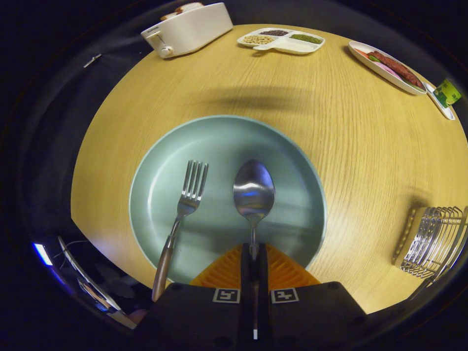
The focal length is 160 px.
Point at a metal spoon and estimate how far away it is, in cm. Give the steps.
Pixel: (253, 186)
Edges: (239, 213), (273, 203)
Apparent span = sqrt((273 - 239)^2 + (213 - 203)^2) = 35 px
Physical span: about 3.3 cm
Distance = focal length * physical span / apparent span = 160 * 3.3 / 35 = 15.1 cm
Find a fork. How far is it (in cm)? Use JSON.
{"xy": [189, 201], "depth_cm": 16.3}
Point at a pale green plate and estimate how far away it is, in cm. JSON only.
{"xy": [220, 141], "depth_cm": 16.3}
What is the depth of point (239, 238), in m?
0.154
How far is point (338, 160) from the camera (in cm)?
15.6
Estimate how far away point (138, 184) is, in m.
0.152
